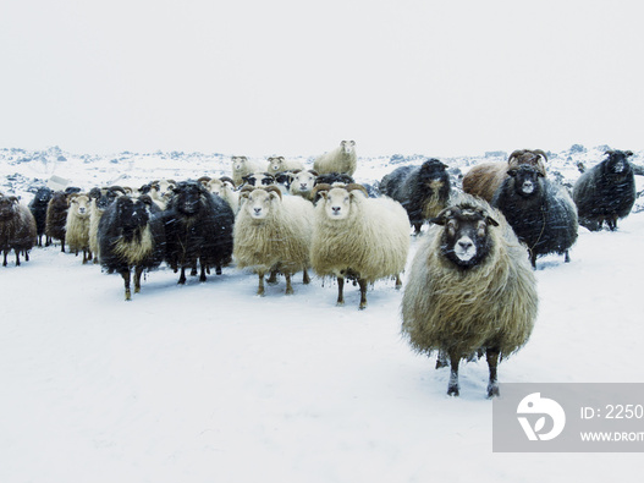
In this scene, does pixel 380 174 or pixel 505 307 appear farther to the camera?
pixel 380 174

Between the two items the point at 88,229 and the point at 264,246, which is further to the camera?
the point at 88,229

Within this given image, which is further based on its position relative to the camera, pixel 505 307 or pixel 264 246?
pixel 264 246

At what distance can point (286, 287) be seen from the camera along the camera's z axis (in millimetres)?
9754

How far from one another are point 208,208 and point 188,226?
598 millimetres

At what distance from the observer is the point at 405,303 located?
5373mm

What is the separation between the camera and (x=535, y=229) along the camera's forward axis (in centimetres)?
944

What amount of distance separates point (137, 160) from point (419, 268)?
178 feet

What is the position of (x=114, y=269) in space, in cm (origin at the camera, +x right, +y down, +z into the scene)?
(-439, 59, 983)

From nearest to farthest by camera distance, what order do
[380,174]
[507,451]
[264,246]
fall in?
1. [507,451]
2. [264,246]
3. [380,174]

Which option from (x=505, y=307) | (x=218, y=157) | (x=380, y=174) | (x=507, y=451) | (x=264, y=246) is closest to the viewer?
(x=507, y=451)

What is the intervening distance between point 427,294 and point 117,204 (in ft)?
24.4

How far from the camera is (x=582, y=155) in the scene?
38696mm

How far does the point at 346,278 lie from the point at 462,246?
14.0 ft

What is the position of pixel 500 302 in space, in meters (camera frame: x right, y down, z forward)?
(1.72, 0.58, 4.68)

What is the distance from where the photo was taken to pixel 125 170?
4332cm

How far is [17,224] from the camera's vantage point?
47.6ft

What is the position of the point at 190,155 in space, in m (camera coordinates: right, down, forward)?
(-17.55, -11.37, 61.55)

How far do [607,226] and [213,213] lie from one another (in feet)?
35.4

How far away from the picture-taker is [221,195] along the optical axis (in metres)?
12.4

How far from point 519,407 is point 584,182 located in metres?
10.5

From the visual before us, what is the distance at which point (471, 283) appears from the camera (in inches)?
183

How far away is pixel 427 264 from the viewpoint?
16.6ft
